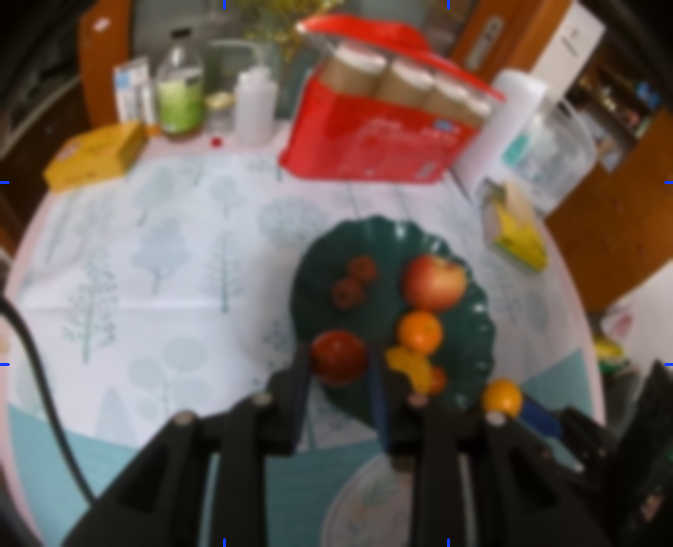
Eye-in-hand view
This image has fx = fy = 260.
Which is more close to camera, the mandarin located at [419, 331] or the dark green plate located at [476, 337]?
The mandarin.
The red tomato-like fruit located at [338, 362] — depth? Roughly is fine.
11 centimeters.
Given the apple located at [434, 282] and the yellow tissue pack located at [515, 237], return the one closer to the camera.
The apple.
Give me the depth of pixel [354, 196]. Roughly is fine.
35 centimeters.
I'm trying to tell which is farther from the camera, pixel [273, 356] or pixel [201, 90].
Pixel [201, 90].
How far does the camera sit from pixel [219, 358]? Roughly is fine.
21 centimeters.
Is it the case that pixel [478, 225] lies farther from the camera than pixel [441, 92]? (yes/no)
Yes.
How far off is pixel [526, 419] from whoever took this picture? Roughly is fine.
13 centimeters.
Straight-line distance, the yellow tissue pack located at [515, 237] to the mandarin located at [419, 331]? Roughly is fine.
28 centimeters.
